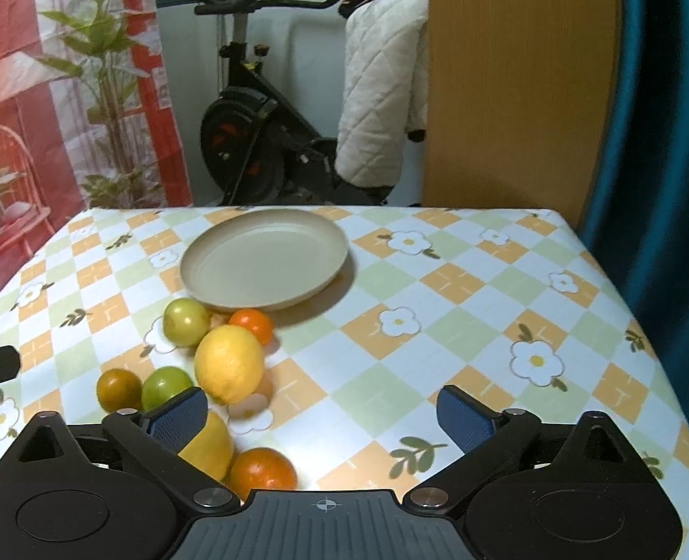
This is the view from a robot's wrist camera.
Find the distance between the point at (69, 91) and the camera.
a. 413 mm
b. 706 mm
b.
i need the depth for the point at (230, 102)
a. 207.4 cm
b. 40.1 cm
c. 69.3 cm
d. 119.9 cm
d.
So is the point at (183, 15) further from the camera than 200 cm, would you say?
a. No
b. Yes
a.
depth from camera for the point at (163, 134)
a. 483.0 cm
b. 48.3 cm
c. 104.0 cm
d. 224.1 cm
c.
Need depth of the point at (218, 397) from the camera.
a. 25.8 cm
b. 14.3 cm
a.
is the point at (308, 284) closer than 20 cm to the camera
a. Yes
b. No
b.
